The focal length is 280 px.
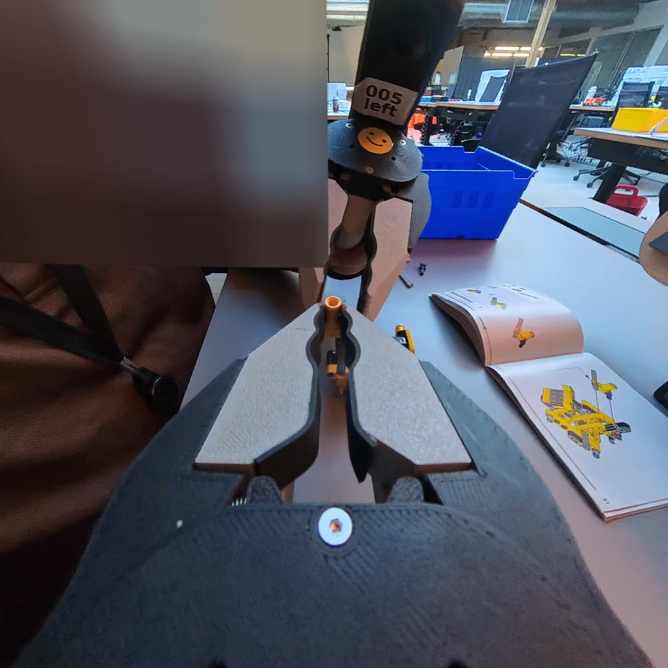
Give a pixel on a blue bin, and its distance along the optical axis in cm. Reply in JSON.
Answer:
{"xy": [470, 202], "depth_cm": 41.5}

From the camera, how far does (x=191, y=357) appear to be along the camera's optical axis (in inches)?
12.07

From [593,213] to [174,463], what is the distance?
0.801 meters

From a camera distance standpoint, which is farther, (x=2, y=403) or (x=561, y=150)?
(x=561, y=150)

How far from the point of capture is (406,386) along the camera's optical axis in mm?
85

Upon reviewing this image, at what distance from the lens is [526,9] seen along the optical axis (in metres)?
4.855

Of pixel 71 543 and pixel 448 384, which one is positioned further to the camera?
pixel 71 543

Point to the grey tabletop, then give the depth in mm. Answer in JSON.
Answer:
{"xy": [542, 275], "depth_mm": 377}

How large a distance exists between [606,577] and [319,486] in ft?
0.506

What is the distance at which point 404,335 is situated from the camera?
22.4 centimetres

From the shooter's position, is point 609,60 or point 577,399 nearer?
point 577,399

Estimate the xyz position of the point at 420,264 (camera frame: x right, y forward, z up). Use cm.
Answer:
(11.8, 38.4, 9.5)

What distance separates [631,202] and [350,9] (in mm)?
5387

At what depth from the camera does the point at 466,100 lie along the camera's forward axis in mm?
4605

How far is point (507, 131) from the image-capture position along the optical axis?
137.7 centimetres

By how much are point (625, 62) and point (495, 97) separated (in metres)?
2.722

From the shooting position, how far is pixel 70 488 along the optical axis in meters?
0.195

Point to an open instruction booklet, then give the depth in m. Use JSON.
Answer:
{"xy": [542, 379], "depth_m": 0.233}

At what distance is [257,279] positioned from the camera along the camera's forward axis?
14.33 inches

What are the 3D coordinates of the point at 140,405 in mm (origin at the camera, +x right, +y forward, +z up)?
(-170, 246, -63)
